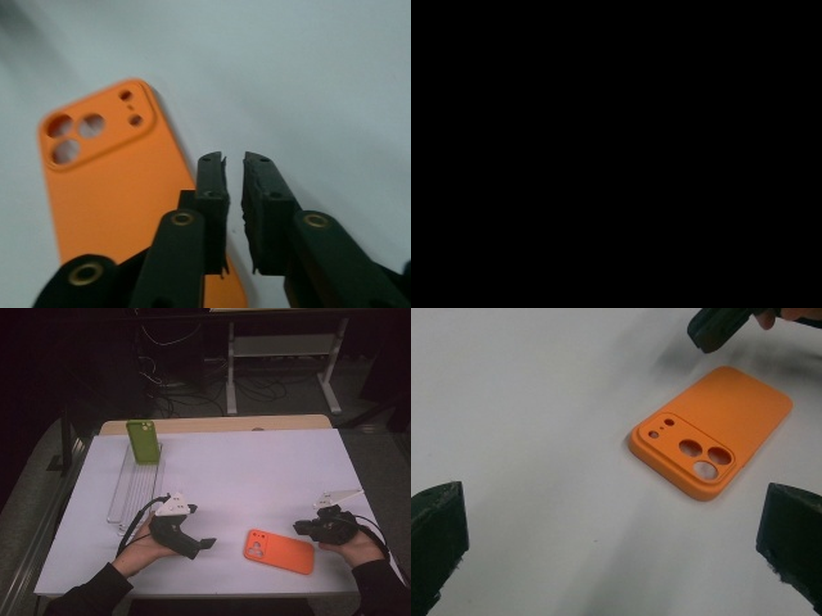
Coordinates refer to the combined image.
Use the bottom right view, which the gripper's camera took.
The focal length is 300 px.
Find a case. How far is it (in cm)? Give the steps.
Pixel: (712, 431)
Edges: (677, 396), (750, 460)
Apparent span = √((750 − 677)² + (460 − 396)²) = 97 px
Real span ≈ 7.6 cm
Distance = focal length × real span ÷ apparent span = 300 × 7.6 ÷ 97 = 23.5 cm
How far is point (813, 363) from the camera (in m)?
0.322
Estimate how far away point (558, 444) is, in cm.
22.0
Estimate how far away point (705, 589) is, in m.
0.165
